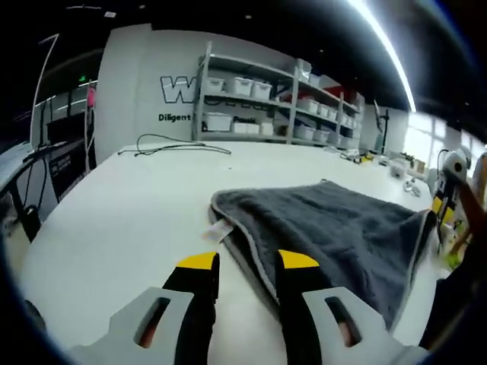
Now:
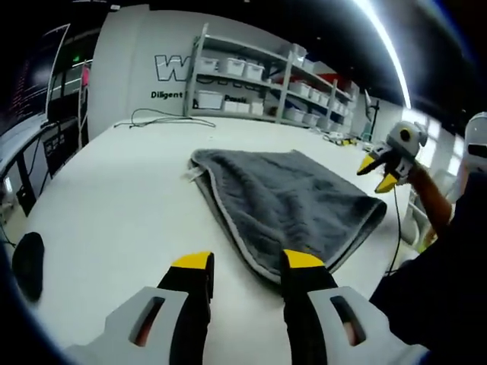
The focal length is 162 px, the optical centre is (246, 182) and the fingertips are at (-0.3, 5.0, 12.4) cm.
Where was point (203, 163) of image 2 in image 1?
[231, 216]
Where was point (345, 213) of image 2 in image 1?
[397, 256]
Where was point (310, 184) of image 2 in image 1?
[360, 230]
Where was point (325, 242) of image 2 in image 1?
[388, 304]
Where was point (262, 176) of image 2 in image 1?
[306, 227]
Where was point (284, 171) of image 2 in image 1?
[326, 214]
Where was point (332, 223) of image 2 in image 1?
[389, 276]
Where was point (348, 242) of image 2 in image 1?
[405, 293]
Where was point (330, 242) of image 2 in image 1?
[392, 302]
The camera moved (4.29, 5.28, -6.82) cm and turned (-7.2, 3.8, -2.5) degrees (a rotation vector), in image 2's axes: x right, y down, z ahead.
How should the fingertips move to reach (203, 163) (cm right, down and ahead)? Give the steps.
In image 1: (231, 216)
Lens distortion: small
With the camera's turn undone = (231, 216) rotated by (7.2, -3.8, 2.5) degrees = (219, 194)
Parallax in y = 194 − 163 = 31 px
Pixels from centre = 194 − 182 = 12 px
Depth = (focal length × move down − pixels from centre × move ahead) ÷ parallax = (162 × 5.28 − 12 × (-6.82)) ÷ 31 = (855.36 − (-81.84)) ÷ 31 = 937.2 ÷ 31 = 30.2 cm
Right of the camera ≈ -8.3 cm
Down from the camera ≈ -3.5 cm
Offset = (right, down, depth) − fingertips = (-8.3, -3.5, 30.2) − (-0.3, 5.0, 12.4) = (-8.0, -8.5, 17.8) cm
Between the fingers? no
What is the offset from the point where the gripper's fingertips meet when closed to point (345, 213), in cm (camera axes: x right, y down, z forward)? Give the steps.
In image 1: (397, 256)
Lens distortion: too large to triangulate
Depth by eye ≈ 24.0 cm
Right of the camera ≈ 17.3 cm
Down from the camera ≈ 5.4 cm
Offset = (right, down, depth) − fingertips = (17.3, 5.4, 24.0) − (-0.3, 5.0, 12.4) = (17.6, 0.4, 11.6) cm
Between the fingers? no
